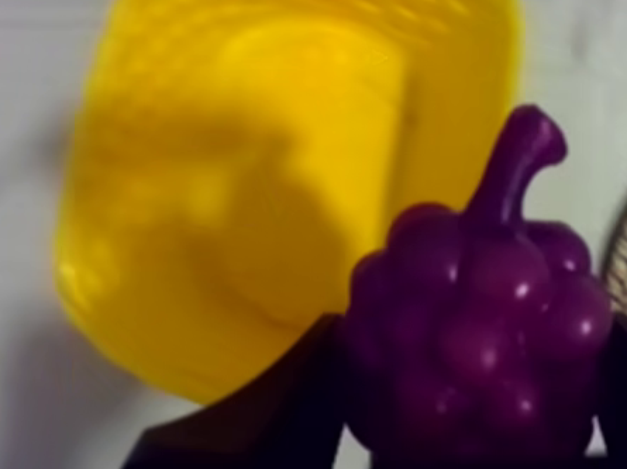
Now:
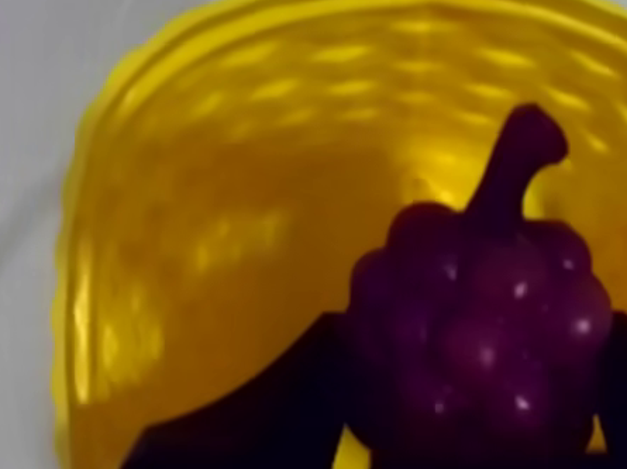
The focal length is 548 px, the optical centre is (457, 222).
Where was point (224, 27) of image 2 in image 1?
out of view
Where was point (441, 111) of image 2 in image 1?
[347, 0]
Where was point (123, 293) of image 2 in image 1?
[131, 59]
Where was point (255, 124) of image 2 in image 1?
out of view
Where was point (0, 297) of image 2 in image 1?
[7, 103]
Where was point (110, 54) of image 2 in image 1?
out of view
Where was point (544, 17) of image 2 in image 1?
out of view
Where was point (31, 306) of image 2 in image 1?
[32, 109]
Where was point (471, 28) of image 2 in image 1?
out of view
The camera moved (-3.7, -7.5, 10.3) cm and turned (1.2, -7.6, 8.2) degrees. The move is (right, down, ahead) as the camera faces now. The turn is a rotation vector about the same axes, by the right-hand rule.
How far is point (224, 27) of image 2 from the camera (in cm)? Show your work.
In image 1: out of view, so can't triangulate
Estimated depth ≈ 13.0 cm
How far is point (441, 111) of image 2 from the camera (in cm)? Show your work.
In image 1: (347, 0)
Lens distortion: too large to triangulate
Estimated depth ≈ 20.9 cm
